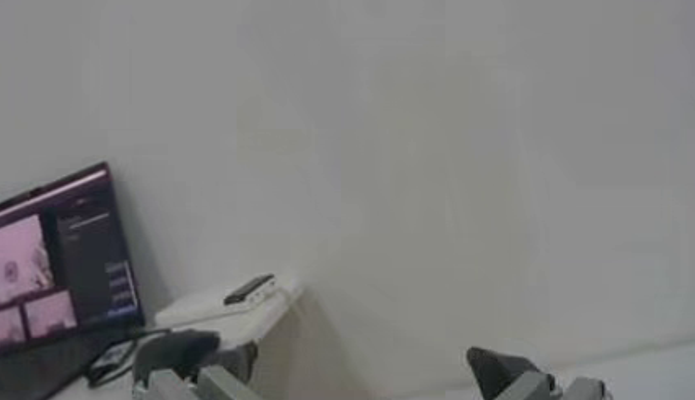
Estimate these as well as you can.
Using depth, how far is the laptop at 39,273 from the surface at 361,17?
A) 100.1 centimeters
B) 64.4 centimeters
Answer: B
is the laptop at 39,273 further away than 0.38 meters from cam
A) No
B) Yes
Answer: B
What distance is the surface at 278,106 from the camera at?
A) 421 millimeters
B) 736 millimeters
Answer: B
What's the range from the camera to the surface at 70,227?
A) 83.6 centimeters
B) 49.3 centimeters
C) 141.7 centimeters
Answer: A
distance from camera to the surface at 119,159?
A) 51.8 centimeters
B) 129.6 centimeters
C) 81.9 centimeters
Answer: C
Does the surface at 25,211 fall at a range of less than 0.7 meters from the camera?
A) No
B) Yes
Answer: A
